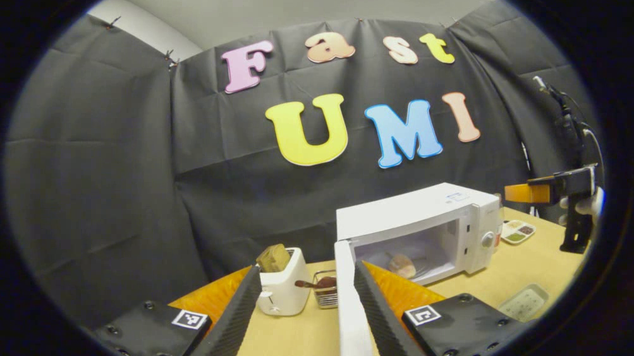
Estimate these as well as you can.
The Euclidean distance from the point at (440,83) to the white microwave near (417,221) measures 97 cm.
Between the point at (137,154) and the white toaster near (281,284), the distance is 75 cm.
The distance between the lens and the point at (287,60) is 88 cm.
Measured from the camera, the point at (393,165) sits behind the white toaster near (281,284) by 42 cm.
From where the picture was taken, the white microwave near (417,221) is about 41 cm away.
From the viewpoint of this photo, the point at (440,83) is 86 cm away.
